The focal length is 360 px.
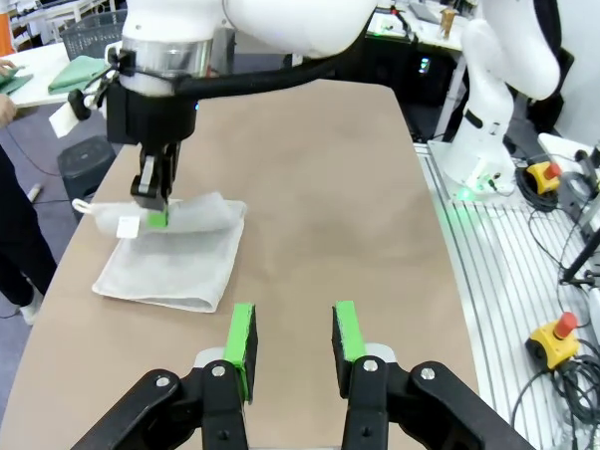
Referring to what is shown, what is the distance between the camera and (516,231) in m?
0.77

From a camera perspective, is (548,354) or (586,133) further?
(586,133)

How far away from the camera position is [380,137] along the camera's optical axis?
2.398ft

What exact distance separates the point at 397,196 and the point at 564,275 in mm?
420

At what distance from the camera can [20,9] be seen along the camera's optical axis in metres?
2.60

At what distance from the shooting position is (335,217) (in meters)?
0.57

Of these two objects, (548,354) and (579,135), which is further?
(579,135)

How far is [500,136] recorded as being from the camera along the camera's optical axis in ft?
2.48

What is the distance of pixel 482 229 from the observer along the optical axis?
76.8cm

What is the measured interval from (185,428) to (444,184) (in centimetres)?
87.2

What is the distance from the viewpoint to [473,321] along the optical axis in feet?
2.00

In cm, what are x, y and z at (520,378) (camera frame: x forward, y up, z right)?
(52.8, -27.7, 40.0)

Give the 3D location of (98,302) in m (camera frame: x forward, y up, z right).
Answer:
(0.435, -0.106, -0.275)

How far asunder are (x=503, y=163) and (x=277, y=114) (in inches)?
22.39

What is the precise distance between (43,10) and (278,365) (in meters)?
4.21

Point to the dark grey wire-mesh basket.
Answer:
(95,33)

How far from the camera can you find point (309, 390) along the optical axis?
15.08 inches

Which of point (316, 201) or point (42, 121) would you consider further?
point (42, 121)
